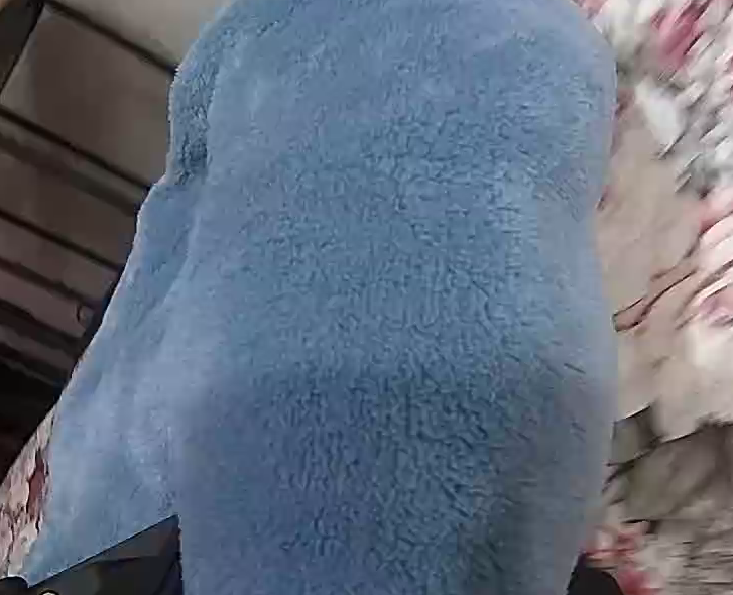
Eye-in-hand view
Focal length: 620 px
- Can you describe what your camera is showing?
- A fuzzy blue piece of fabric fills most of the view, with a blurry floral-patterned cloth to the right and dark bars at the upper left.
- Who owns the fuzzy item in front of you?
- I can't tell from the photo.
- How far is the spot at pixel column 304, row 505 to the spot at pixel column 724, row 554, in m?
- 0.184 m
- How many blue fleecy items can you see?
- Just one.
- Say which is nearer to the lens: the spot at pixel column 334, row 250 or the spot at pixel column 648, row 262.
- the spot at pixel column 334, row 250
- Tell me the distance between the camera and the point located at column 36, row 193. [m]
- 1.158 m
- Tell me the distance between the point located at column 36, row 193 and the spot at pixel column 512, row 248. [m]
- 1.294 m
